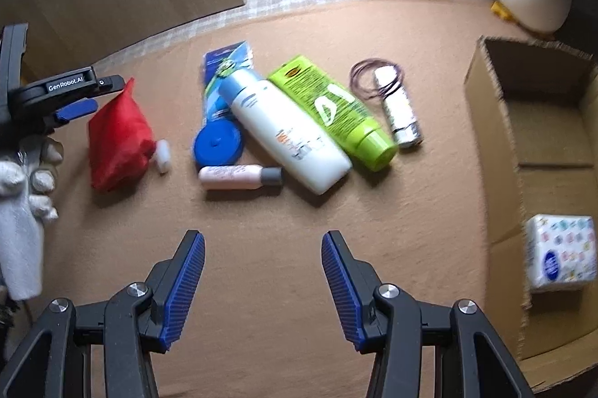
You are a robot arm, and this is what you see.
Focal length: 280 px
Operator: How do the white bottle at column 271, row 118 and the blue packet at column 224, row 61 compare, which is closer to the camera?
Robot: Going with the white bottle.
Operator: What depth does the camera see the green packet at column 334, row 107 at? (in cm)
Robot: Roughly 23.4 centimetres from the viewpoint.
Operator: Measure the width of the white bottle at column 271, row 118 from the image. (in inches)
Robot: 1.8 inches
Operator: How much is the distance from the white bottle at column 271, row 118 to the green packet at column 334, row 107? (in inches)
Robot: Roughly 2.2 inches.
